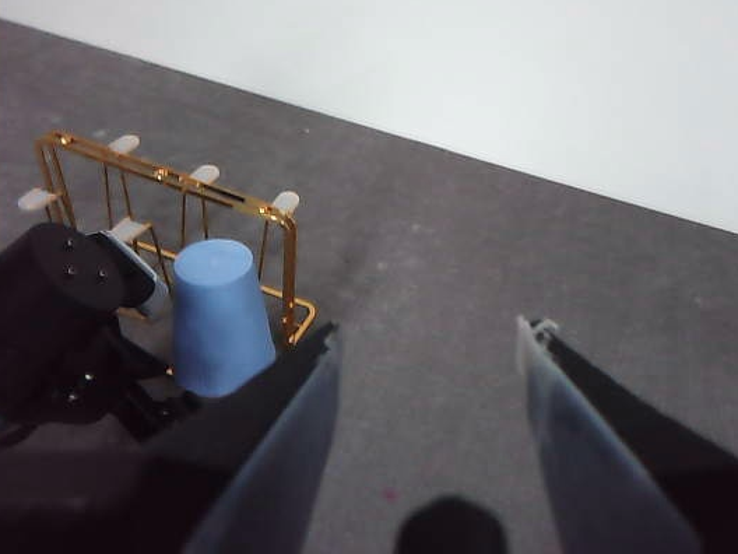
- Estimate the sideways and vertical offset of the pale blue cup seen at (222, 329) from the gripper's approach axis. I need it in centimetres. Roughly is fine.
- The gripper should go 17 centimetres left and 18 centimetres down.
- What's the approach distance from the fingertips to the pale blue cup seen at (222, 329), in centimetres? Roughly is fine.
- Estimated 31 centimetres.
